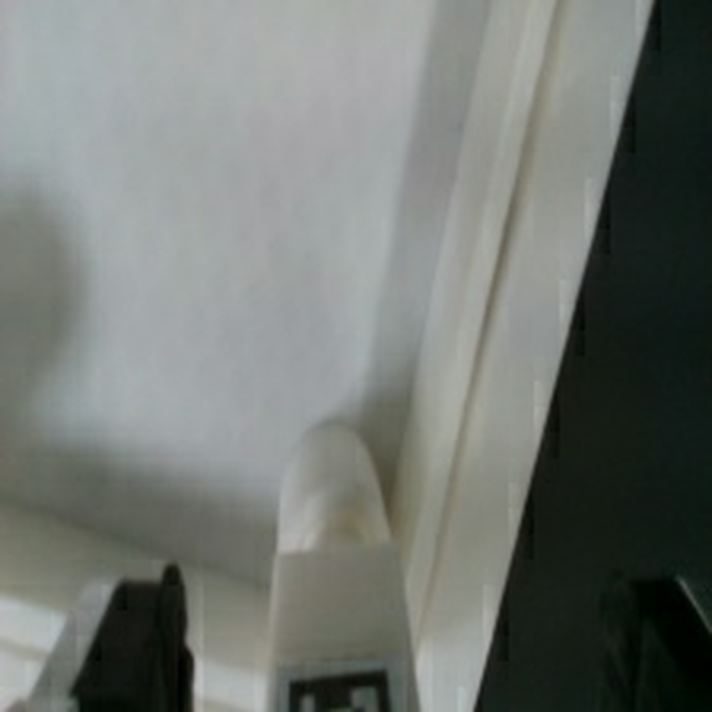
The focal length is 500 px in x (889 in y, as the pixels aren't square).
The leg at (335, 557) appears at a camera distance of 122 mm.
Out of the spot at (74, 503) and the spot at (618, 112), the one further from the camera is the spot at (74, 503).
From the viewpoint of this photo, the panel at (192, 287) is 145 mm away.
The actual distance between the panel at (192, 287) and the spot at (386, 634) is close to 79 mm.
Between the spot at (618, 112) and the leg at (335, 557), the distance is 94 mm.
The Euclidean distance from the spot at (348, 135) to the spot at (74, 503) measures 102 mm.
